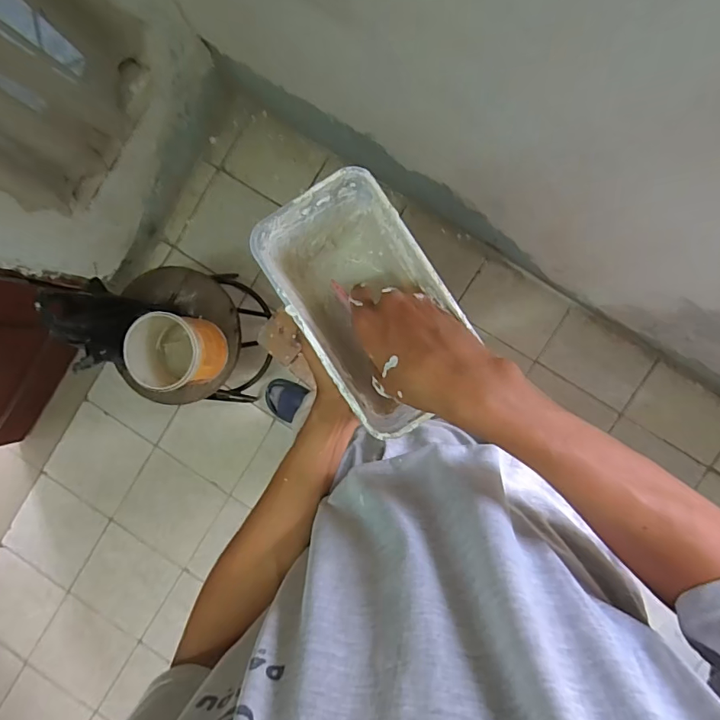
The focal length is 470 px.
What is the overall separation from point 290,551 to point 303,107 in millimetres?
1424

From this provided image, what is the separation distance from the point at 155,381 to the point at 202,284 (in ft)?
0.847

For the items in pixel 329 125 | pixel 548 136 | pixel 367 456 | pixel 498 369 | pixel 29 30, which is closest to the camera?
pixel 498 369

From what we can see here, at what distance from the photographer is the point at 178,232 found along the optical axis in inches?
63.26

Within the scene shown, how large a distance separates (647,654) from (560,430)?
0.131 meters

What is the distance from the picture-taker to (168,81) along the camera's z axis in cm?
131.3

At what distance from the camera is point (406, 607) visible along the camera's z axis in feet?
0.857

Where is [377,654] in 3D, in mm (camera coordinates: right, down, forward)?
(9, 151, 240)

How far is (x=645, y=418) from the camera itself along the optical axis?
1434 mm

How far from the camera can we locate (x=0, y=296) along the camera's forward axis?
4.501 feet

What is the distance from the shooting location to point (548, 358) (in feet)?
5.030

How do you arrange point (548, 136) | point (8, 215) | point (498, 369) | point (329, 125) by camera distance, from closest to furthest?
point (498, 369)
point (548, 136)
point (8, 215)
point (329, 125)

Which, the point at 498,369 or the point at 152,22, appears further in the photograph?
the point at 152,22

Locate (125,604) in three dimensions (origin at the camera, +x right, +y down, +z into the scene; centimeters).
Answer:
(-81.6, 85.0, 162.6)

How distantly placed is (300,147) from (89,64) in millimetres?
614

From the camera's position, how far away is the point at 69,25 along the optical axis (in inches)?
39.76

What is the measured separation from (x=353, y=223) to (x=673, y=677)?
0.401m

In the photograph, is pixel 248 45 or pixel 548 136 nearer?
pixel 548 136

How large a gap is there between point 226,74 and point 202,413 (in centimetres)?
106.8

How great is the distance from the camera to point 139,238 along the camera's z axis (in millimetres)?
1549

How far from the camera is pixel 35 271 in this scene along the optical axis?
1.248m

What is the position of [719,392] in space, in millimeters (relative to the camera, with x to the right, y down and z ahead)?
(1070, 96, 1391)

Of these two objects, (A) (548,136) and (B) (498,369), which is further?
(A) (548,136)
